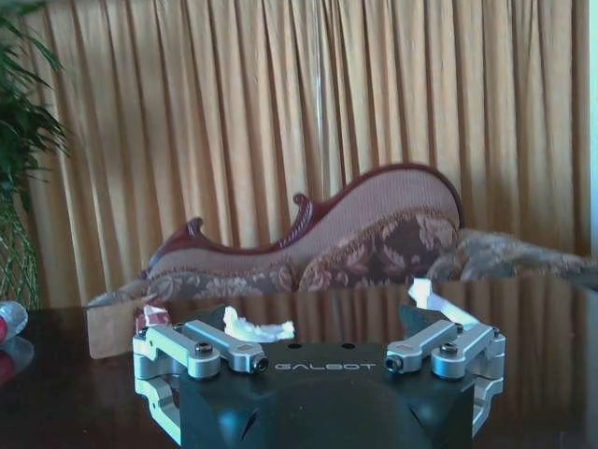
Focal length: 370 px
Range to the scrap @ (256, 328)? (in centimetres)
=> 49.3 centimetres
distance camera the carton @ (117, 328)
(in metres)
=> 0.504 metres
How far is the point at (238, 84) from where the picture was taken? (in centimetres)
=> 235.2 centimetres
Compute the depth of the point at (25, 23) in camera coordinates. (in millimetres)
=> 2331 millimetres
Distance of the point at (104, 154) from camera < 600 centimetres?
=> yes
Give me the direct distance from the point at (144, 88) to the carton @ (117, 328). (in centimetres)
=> 228.9 centimetres
